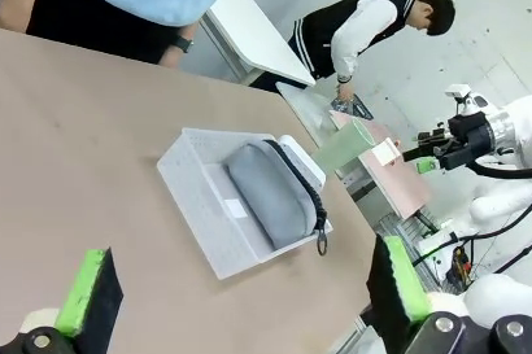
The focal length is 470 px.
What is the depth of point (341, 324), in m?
0.751
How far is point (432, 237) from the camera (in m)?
1.862
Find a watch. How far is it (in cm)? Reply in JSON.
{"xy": [181, 42], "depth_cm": 96.2}
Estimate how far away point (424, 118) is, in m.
3.138
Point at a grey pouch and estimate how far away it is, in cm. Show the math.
Pixel: (279, 195)
Opposite edges: (246, 143), (306, 236)
Size in the image = √((306 - 246)² + (236 - 143)²) = 111 px
Actual size ≈ 18.7 cm
Depth = focal length × actual size / size in the image = 470 × 18.7 / 111 = 79.2 cm
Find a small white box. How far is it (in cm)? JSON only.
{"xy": [230, 236], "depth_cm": 59.2}
